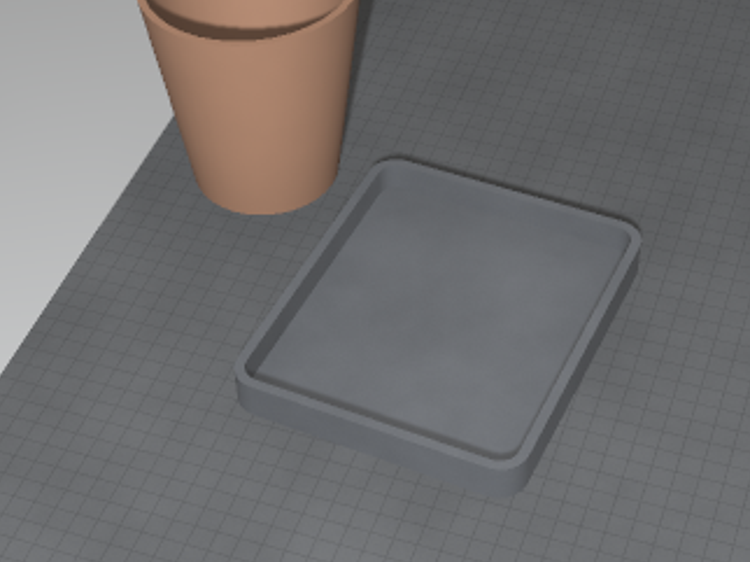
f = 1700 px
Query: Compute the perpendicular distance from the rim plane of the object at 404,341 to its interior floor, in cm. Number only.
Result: 1.2
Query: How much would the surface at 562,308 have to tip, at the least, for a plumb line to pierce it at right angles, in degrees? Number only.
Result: 0
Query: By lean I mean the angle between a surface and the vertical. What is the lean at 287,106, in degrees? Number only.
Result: 8
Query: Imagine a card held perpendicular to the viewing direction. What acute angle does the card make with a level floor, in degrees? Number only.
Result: 46
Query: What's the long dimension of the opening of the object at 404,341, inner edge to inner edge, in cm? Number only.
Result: 12.6
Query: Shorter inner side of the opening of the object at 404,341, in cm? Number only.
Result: 10.5
